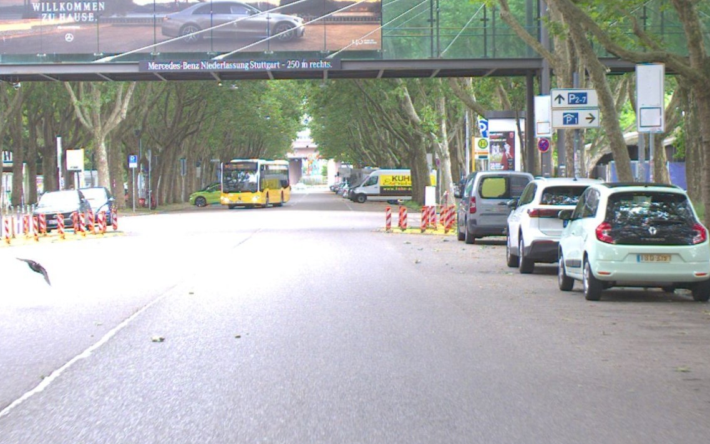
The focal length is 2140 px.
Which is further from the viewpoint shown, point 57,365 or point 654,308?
point 654,308

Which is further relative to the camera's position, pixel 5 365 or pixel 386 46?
pixel 386 46

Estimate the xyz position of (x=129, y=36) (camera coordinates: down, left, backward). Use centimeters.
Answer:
(-556, 679, -6443)

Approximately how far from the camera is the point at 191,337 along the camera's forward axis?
20.7 m

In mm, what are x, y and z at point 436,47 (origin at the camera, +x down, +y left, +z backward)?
(-5208, -2450, -64316)

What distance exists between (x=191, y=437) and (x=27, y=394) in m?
2.84

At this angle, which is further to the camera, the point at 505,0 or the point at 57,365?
the point at 505,0

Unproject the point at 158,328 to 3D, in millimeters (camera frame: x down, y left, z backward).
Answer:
(1083, 1998, -21809)

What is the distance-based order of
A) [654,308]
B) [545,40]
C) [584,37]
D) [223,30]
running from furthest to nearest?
[223,30], [545,40], [584,37], [654,308]

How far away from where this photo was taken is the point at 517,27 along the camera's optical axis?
64.4 m

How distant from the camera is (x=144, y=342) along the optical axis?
19.9 meters

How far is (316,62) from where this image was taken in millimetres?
63792

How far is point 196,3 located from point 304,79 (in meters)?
5.81

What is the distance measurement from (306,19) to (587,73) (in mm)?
10684

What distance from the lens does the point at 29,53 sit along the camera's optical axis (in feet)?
211

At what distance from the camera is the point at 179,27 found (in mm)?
64422

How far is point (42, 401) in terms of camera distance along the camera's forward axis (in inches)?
574

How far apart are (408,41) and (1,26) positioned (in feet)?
40.2

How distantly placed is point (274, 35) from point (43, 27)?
699 centimetres

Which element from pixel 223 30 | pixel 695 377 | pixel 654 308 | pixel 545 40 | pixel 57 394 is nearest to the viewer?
pixel 57 394

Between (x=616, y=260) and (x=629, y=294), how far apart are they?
77.4 inches

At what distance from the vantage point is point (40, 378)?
16411 mm

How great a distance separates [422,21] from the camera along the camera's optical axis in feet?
212
